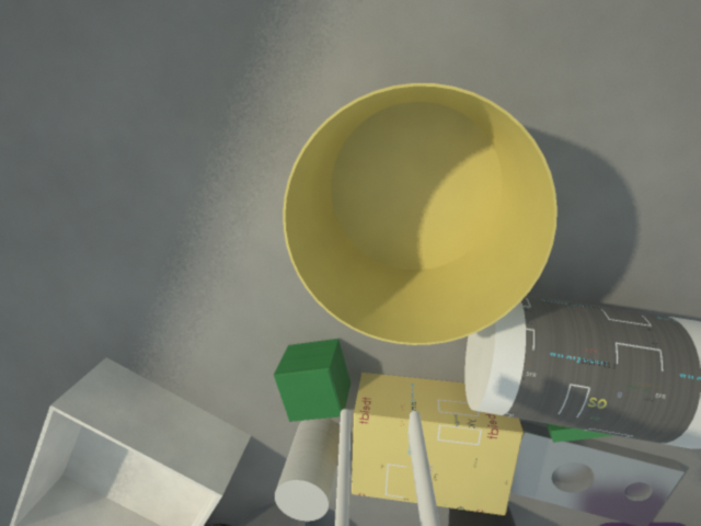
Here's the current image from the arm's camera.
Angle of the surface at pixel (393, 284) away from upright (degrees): 8 degrees
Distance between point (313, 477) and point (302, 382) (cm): 6 centimeters
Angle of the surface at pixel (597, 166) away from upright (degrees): 90 degrees
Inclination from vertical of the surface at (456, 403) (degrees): 0 degrees
